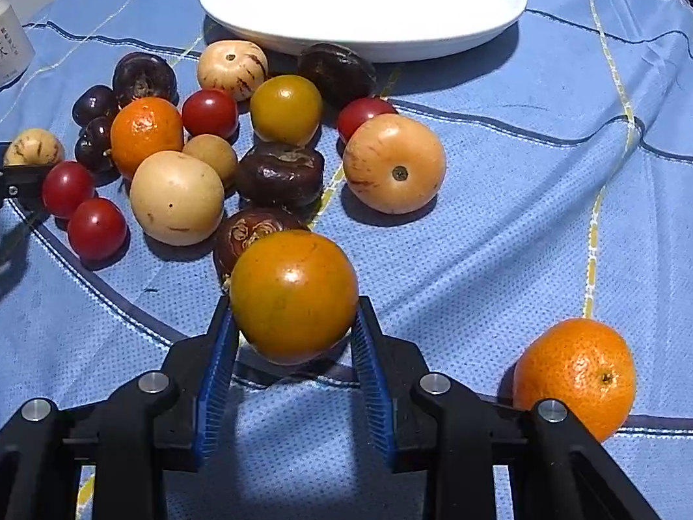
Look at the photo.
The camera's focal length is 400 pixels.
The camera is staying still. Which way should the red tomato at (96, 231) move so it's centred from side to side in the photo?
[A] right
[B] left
[A] right
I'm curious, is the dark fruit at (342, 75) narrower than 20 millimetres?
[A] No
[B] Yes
[A] No
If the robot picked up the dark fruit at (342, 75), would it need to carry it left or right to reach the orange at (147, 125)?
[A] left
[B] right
[A] left
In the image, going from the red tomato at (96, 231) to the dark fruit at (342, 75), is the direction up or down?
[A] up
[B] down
[A] up
